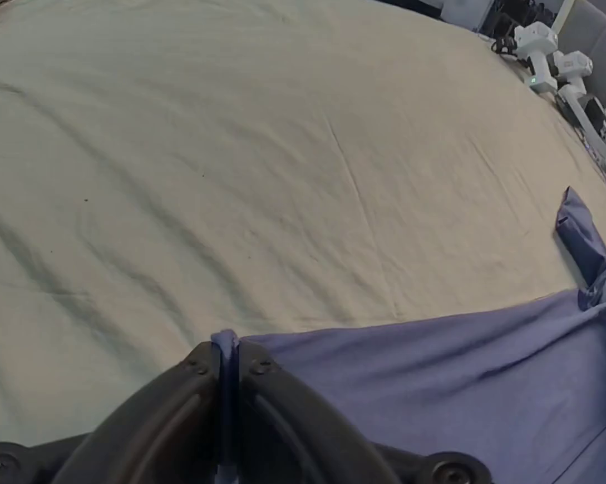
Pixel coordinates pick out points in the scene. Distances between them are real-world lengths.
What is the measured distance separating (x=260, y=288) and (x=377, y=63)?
15.31 inches

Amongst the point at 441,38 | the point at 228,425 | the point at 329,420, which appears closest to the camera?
the point at 329,420

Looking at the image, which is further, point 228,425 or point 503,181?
point 503,181

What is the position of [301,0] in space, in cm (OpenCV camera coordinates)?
(2.3, -48.1, 51.2)

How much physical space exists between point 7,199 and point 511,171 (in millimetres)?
545

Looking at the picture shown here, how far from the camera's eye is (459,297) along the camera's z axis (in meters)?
0.235

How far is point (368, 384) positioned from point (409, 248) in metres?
0.111

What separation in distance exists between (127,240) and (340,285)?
0.143m

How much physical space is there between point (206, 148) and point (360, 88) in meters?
0.219

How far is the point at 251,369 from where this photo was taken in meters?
0.089

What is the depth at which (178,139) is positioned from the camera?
0.773 feet

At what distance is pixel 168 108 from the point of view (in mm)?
252

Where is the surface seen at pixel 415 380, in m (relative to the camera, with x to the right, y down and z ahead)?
(0.076, 0.089, 0.189)

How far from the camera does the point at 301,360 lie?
175mm

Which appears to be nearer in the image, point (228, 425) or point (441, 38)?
point (228, 425)

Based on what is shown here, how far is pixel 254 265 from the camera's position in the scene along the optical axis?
200 millimetres

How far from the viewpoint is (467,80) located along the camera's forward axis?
49.4 centimetres

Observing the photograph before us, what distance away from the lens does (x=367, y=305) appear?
0.685 ft

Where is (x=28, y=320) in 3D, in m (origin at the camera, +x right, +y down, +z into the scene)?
(-0.159, 0.053, 0.135)

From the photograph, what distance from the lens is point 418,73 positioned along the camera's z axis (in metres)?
0.438

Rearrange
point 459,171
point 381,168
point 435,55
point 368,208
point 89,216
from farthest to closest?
point 435,55 > point 459,171 > point 381,168 > point 368,208 > point 89,216

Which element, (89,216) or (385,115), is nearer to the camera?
(89,216)

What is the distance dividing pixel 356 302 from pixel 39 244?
21.6 centimetres
